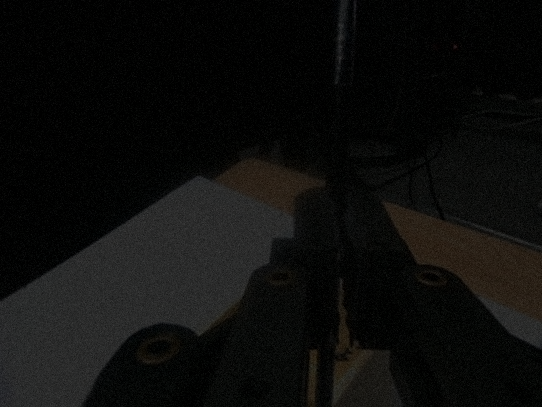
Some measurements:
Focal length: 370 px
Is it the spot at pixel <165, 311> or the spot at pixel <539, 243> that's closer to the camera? The spot at pixel <165, 311>
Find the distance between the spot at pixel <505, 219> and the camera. 47.1 inches
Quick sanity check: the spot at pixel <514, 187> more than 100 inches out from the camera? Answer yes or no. No
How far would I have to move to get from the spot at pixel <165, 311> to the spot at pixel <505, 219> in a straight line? 48.4 inches
